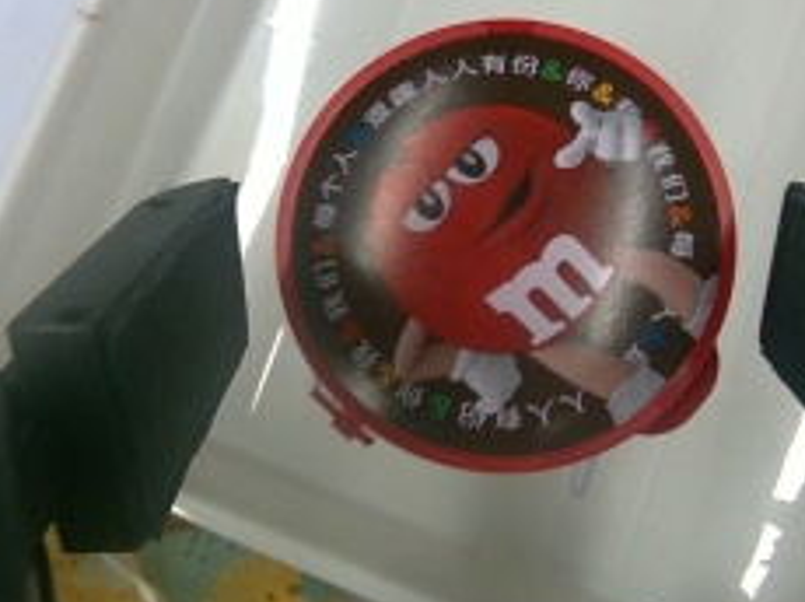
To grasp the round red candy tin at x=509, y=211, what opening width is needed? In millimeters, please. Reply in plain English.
Edge to edge, the round red candy tin at x=509, y=211 spans 63 mm.
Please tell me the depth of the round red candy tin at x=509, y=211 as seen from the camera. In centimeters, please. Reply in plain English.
The round red candy tin at x=509, y=211 has a depth from the camera of 10.4 cm.
